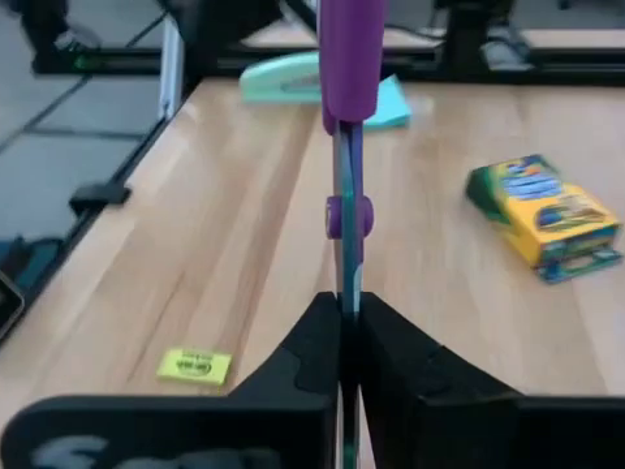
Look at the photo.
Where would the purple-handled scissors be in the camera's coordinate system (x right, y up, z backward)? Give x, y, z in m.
[0.010, 0.005, -0.089]

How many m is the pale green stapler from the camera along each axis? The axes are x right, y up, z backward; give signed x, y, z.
[-0.029, 0.194, -0.523]

